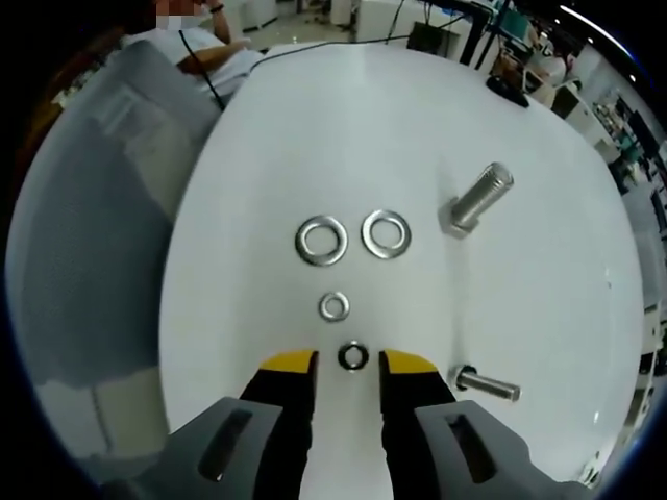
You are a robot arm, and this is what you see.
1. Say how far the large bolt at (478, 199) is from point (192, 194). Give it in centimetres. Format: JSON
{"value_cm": 22.0}
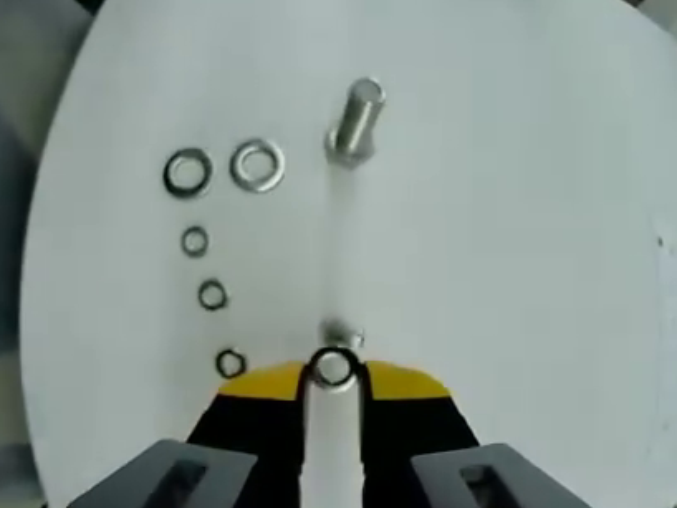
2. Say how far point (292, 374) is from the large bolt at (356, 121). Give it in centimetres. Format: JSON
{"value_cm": 13.4}
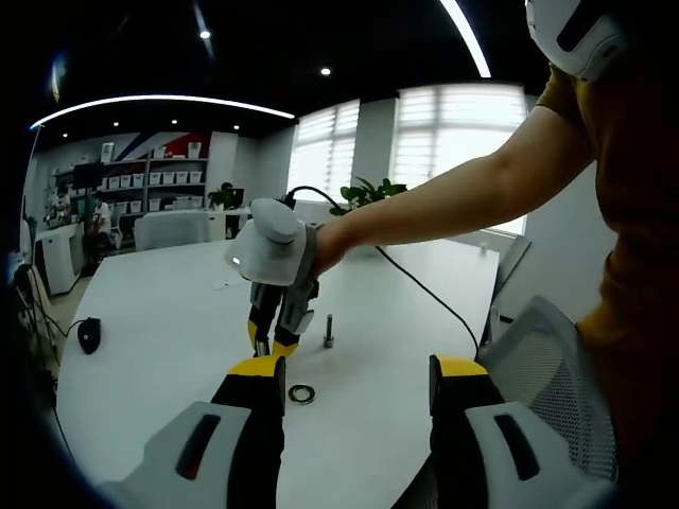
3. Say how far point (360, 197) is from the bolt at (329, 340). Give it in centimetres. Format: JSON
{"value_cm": 78.1}
